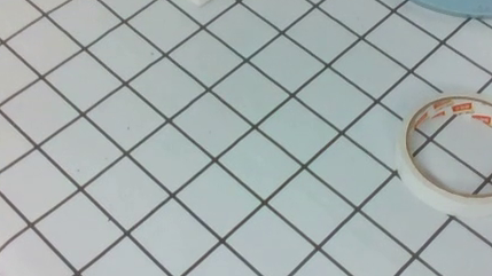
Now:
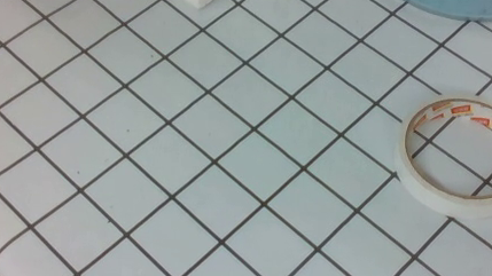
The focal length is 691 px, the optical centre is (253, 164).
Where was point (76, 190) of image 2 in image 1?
[76, 188]
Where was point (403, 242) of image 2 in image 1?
[403, 240]
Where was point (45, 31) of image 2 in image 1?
[45, 28]
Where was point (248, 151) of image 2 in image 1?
[248, 149]
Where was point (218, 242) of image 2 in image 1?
[218, 240]
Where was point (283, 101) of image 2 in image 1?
[284, 99]
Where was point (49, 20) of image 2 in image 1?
[49, 17]
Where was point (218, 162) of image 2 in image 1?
[219, 160]
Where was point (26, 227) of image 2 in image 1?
[27, 225]
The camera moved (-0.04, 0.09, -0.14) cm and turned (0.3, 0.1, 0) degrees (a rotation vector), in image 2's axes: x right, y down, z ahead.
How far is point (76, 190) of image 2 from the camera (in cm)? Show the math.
In image 1: (76, 188)
Lens distortion: small
With the camera's turn undone = (76, 188) rotated by (-0.3, -0.1, 0) degrees = (75, 192)
Parallax in y = 192 - 190 = 2 px, too small to triangulate
Estimated depth: about 47.7 cm
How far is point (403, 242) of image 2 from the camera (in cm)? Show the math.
In image 1: (403, 240)
Lens distortion: small
With the camera's turn undone = (403, 240) rotated by (-0.3, -0.1, 0) degrees = (402, 244)
Parallax in y = 244 - 242 = 2 px, too small to triangulate
Estimated depth: about 46.0 cm
